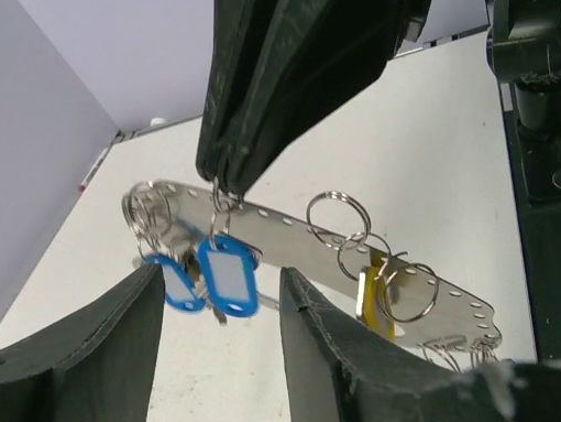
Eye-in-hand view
**Question:** If the blue tag at (227, 261) should be pushed away from the yellow tag at (370, 307), do the fingers go on its left or right side in the camera image?
**Answer:** right

**Question:** If someone looks at a mirrored copy of this photo, which side, left or right, should they search for the yellow tag at (370, 307)?
**Answer:** left

